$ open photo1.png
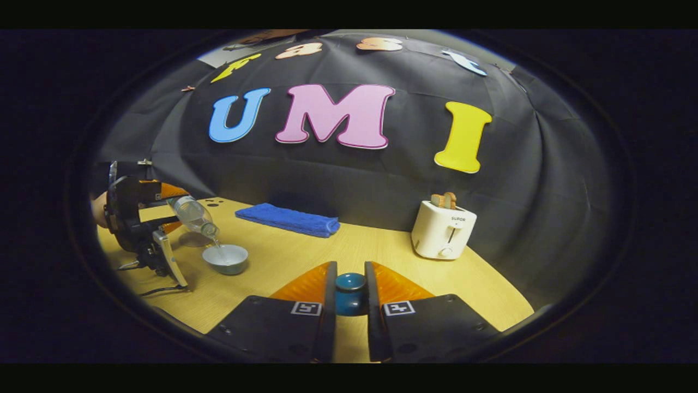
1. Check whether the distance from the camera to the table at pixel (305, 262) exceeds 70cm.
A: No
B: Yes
A
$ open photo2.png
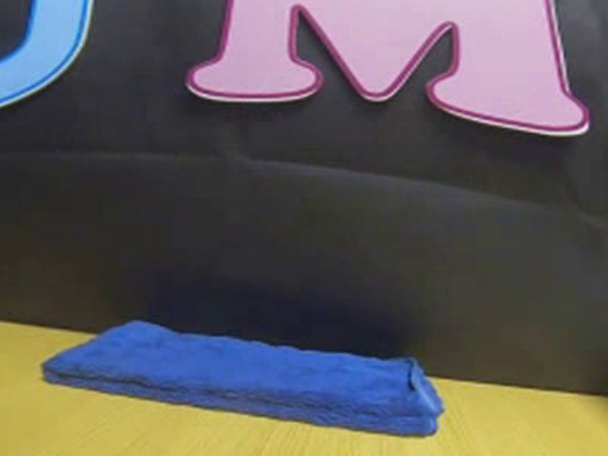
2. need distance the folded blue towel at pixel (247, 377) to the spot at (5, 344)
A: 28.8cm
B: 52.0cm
A
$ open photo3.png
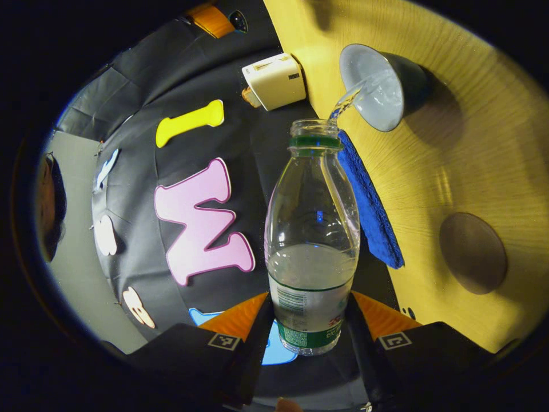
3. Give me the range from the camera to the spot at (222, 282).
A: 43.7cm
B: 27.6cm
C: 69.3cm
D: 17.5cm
A
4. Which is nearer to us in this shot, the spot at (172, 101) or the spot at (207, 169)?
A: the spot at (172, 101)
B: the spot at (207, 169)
B
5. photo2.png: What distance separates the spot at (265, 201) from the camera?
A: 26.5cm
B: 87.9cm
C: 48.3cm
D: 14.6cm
C
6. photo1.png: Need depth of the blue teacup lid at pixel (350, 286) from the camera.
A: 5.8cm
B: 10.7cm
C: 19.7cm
B
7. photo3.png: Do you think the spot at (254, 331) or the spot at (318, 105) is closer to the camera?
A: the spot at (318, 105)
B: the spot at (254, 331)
B
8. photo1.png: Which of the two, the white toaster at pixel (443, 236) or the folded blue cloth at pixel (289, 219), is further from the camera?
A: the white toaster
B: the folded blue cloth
B
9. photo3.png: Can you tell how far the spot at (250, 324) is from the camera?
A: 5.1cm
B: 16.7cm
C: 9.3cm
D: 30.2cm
C
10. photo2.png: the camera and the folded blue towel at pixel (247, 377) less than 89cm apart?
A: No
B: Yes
B
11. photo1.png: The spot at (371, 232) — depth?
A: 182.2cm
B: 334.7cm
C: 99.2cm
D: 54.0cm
D
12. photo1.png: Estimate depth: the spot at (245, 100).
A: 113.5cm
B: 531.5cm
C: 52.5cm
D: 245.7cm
C
